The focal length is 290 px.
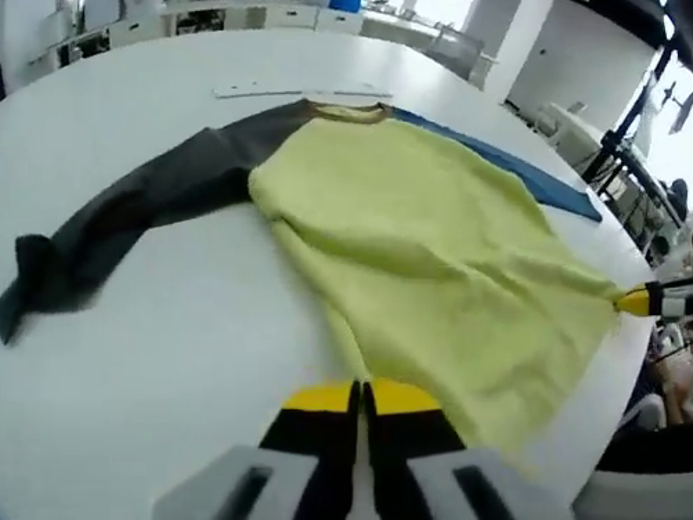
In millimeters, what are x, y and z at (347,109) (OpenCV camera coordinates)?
(0, -206, 363)

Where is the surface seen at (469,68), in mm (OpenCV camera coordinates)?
(1115, -1772, 2090)

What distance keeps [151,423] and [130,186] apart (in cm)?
18.9

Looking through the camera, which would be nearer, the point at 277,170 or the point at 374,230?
the point at 374,230

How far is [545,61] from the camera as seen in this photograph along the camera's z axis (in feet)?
9.47

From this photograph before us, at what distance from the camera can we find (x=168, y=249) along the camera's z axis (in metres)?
0.18

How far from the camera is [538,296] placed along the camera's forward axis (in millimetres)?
220

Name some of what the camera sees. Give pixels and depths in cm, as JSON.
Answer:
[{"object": "shirt", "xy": [429, 260], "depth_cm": 20.0}, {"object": "white table", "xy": [152, 390], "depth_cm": 12.2}, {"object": "collar", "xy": [346, 109], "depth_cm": 36.1}]

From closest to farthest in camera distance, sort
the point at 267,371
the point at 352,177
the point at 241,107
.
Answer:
the point at 267,371 → the point at 352,177 → the point at 241,107

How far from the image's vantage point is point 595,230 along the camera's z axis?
36.6cm

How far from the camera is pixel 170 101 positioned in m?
0.31

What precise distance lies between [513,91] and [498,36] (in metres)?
1.20

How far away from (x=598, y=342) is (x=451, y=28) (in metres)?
3.02

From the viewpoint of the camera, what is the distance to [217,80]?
372mm

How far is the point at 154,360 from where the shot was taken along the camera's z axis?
132 mm

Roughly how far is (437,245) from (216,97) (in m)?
0.35

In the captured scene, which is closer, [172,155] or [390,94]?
[172,155]

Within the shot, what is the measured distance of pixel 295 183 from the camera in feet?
0.79
